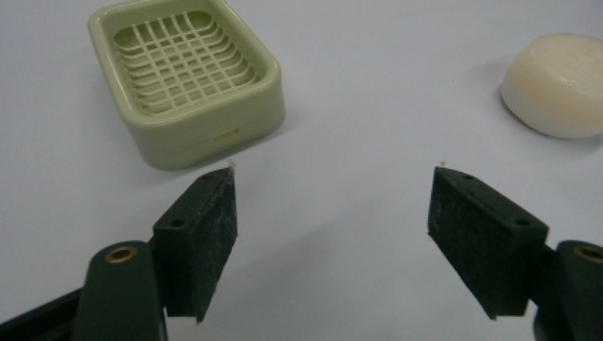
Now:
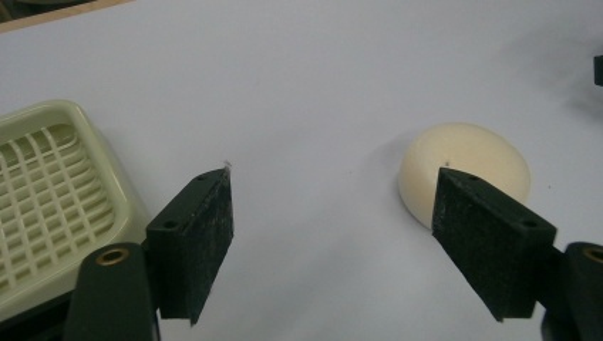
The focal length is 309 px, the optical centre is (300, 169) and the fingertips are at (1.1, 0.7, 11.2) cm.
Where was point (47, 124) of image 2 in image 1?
[188, 9]
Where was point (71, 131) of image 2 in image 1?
[208, 18]
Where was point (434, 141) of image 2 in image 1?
[548, 47]
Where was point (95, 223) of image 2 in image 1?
[237, 82]
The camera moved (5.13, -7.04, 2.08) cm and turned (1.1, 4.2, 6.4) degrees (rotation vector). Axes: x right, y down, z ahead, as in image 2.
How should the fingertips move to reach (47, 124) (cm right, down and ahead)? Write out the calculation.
In image 1: (188, 9)
Lens distortion: small
With the camera's turn undone = (188, 9) rotated by (-1.1, -4.2, -6.4) degrees = (145, 26)
Parallax in x = 145 − 47 = 98 px
Pixels from centre = 145 − 300 = -155 px
Depth = (focal length × move right − pixels from centre × move ahead) / parallax = (309 × 5.13 − (-155) × 2.08) / 98 = (1585.17 − (-322.4)) / 98 = 1907.57 / 98 = 19.5 cm
Right of the camera = (x − centre x) × depth / focal length = (47 − 300) × 19.5 / 309 = -16.0 cm
Down from the camera = (y − centre y) × depth / focal length = (124 − 169) × 19.5 / 309 = -2.8 cm
From the fingertips = (right, down, depth) − fingertips = (-16.0, -2.8, 19.5) − (1.1, 0.7, 11.2) = (-17.1, -3.5, 8.3) cm
Would the fingertips close on that exact spot? no
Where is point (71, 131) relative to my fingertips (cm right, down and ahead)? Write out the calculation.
In image 1: (208, 18)
Lens distortion: small
With the camera's turn undone = (208, 18) rotated by (-1.1, -4.2, -6.4) degrees = (167, 34)
Parallax in y = 34 − 131 = -97 px
Pixels from centre = 34 − 169 = -135 px
Depth = (focal length × move down − pixels from centre × move ahead) / parallax = (309 × (-7.04) − (-135) × 2.08) / (-97) = (-2175.36 − (-280.8)) / (-97) = -1894.56 / (-97) = 19.5 cm
Right of the camera ≈ -14.6 cm
Down from the camera ≈ -2.5 cm
From the fingertips = (right, down, depth) − fingertips = (-14.6, -2.5, 19.5) − (1.1, 0.7, 11.2) = (-15.7, -3.2, 8.3) cm
Would the fingertips close on that exact spot? no
